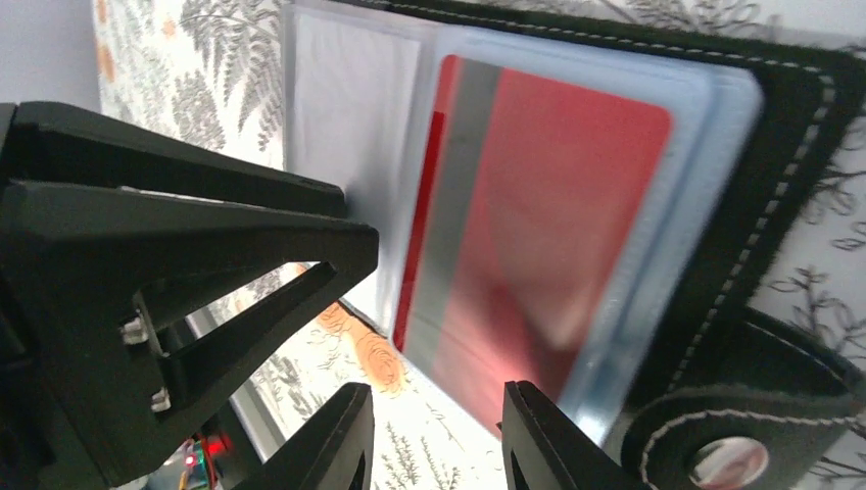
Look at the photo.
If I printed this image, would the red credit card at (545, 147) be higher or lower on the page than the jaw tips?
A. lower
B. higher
B. higher

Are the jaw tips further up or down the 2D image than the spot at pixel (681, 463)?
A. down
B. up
B. up

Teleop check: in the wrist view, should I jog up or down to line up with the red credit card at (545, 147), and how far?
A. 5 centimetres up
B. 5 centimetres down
A. 5 centimetres up

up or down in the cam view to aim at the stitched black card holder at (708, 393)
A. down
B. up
B. up

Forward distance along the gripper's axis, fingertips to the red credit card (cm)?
2 centimetres.

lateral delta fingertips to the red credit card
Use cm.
2 centimetres to the right.

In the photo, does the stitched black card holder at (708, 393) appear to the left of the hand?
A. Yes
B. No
B. No

